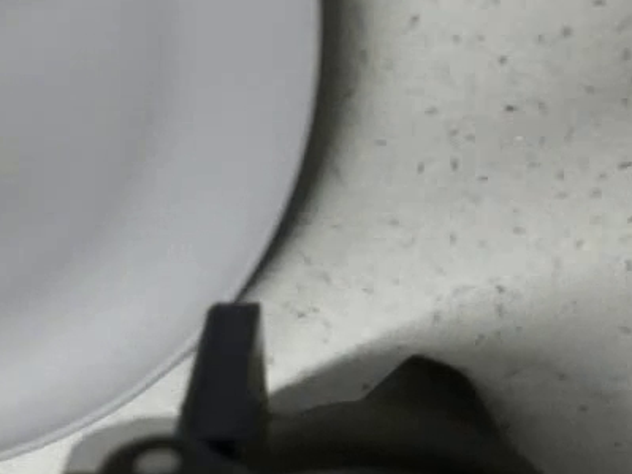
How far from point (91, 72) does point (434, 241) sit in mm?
93

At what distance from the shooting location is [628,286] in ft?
0.97

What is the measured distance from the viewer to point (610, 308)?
0.980ft

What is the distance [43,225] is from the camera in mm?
285

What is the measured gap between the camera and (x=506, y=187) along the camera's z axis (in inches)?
11.05

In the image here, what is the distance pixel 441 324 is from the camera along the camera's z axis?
30.3 centimetres

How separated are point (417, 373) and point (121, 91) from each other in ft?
0.34

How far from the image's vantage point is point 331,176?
281 millimetres

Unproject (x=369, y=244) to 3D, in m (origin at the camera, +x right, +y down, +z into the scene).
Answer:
(0.014, 0.002, 0.291)

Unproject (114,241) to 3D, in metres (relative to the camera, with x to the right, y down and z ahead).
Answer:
(-0.049, 0.001, 0.285)

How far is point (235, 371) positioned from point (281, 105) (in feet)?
0.41

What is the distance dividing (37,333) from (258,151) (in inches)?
3.21

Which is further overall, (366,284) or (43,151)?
(366,284)

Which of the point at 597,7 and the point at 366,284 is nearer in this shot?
the point at 597,7

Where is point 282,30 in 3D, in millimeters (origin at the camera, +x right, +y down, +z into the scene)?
(-7, -44, 245)

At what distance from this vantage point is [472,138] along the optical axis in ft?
0.90

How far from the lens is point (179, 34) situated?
0.26 m

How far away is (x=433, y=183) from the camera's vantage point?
0.28m

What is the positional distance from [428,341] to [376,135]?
0.06 m

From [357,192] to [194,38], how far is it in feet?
0.18
